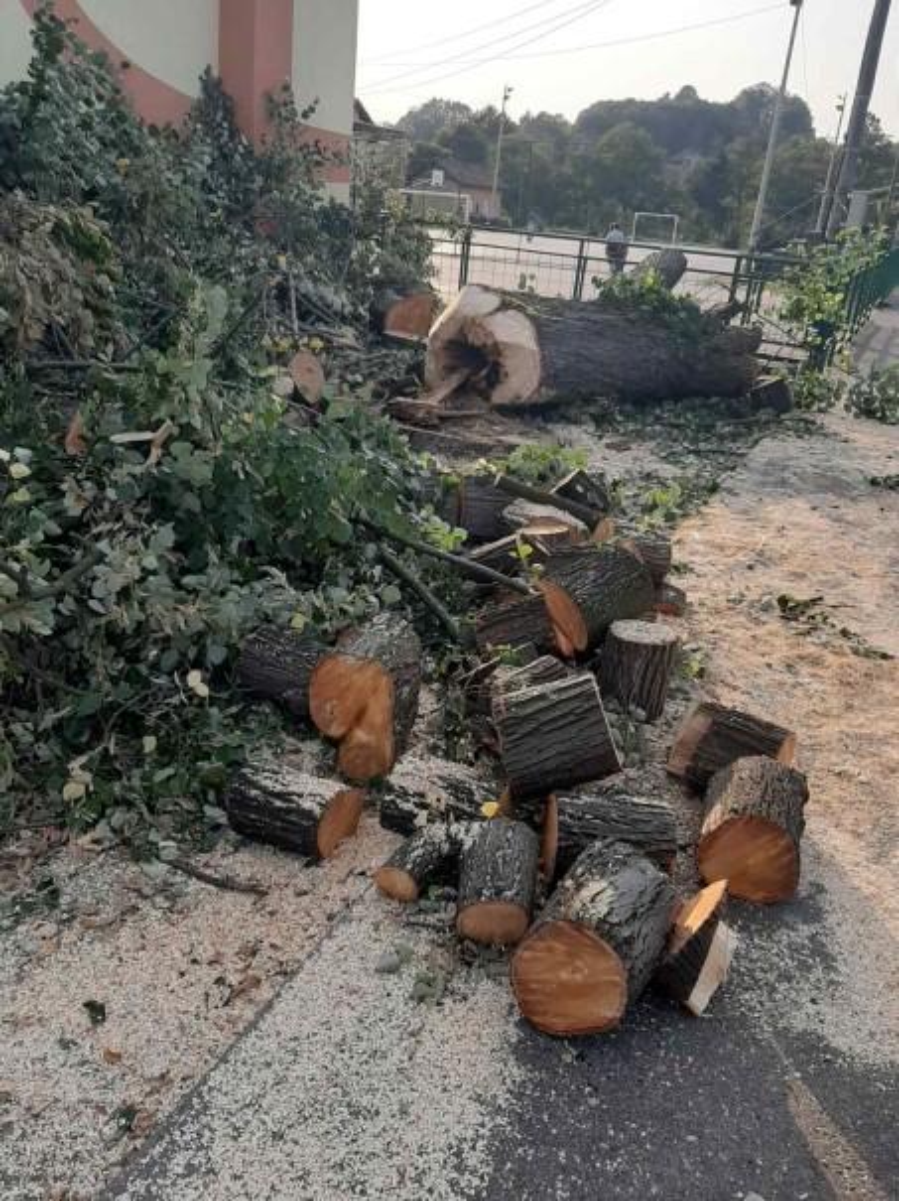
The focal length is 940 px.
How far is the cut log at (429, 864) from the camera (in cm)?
283.6
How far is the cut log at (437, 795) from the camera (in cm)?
311.9
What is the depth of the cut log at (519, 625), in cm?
391.6
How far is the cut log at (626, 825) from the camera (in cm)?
290.4
